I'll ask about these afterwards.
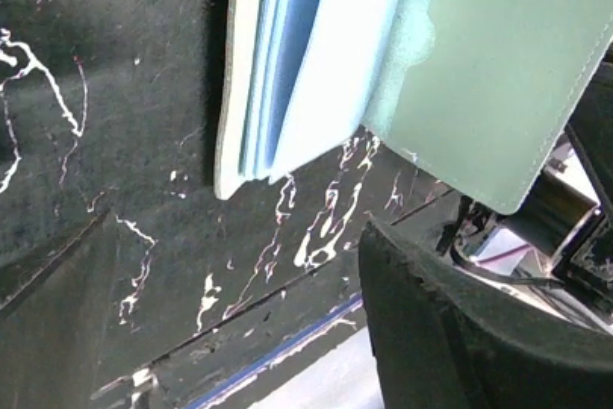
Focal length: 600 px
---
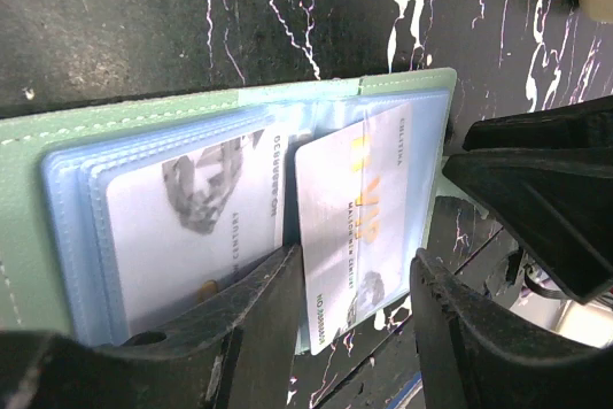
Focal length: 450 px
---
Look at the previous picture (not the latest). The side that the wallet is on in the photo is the right.
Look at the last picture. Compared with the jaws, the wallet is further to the left in the image.
